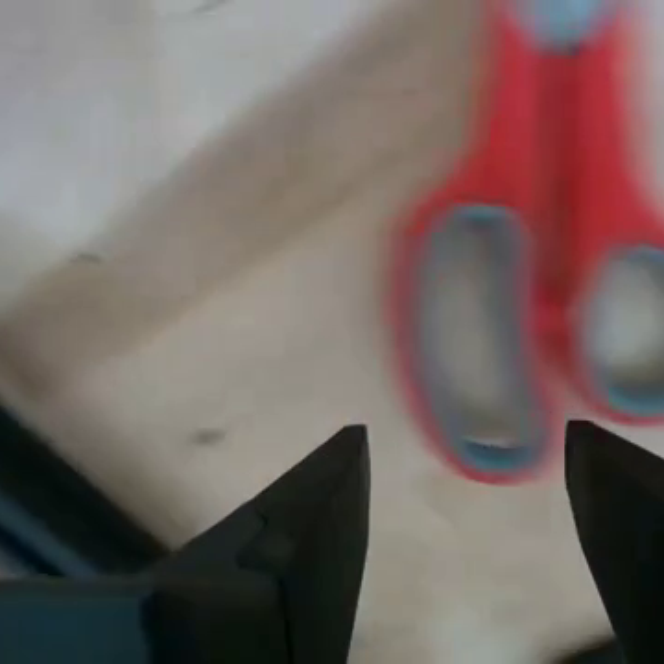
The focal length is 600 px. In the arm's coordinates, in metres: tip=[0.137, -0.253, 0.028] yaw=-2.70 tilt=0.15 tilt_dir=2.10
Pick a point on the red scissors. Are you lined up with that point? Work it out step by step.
Red scissors: pixel (543, 201)
Going straight down, the gripper lands at: (447, 344)
Error right in the image: about 0.018 m
Error up in the image: about 0.034 m
Image right, in the arm's axes = (cos(yaw), sin(yaw)) = (cos(-2.70), sin(-2.70)) = (-0.904, -0.427)
Image up, in the arm's axes = (-sin(yaw), cos(yaw)) = (0.427, -0.904)
Move = error right * image right + error up * image up = 0.018 * (-0.904, -0.427) + 0.034 * (0.427, -0.904) = (-0.002, -0.038) m
New position = tip + move = (0.137, -0.253) + (-0.002, -0.038) = (0.135, -0.291) m
Distance to move = sqrt((-0.002)^2 + (-0.038)^2) = 0.038 m
Lined up (within 0.02 m)? 0.038 >= 0.02, so no
